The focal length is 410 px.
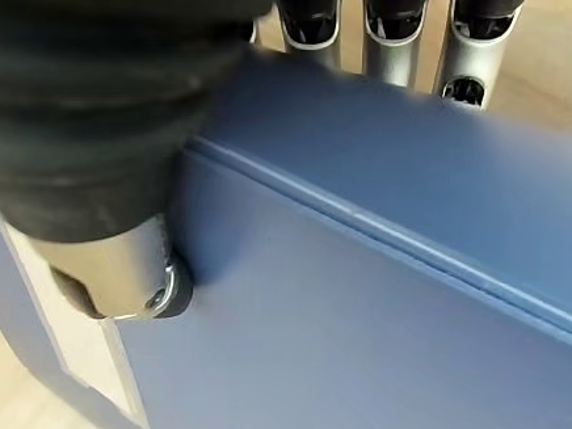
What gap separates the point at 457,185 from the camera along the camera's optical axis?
0.07 m

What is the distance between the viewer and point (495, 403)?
72mm

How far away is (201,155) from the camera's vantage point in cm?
8.1

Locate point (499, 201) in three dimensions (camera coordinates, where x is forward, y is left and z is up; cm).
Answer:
(7.0, -3.6, 0.2)

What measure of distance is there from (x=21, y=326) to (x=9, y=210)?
0.13 metres

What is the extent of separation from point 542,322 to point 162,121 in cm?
6.6

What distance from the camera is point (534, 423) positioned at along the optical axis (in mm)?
70

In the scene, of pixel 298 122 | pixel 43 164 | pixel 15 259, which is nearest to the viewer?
pixel 43 164

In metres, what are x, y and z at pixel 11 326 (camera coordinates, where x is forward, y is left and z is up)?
(0.182, 0.117, -0.047)

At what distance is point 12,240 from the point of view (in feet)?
0.45

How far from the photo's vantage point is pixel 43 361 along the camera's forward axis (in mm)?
188

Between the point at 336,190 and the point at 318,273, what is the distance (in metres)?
0.02

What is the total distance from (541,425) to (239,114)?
0.08 metres

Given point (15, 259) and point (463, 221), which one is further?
point (15, 259)

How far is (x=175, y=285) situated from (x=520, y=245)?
68 mm

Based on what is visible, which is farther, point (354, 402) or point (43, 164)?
point (354, 402)

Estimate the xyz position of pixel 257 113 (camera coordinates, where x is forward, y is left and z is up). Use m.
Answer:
(0.084, 0.006, 0.021)

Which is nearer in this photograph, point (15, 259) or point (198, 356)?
point (198, 356)

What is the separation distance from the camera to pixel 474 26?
98 mm

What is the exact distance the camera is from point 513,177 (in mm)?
74

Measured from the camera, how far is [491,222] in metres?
0.07

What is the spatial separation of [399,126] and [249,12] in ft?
0.12

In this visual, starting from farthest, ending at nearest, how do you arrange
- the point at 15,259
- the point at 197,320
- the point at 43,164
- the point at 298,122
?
the point at 15,259 > the point at 197,320 > the point at 298,122 > the point at 43,164
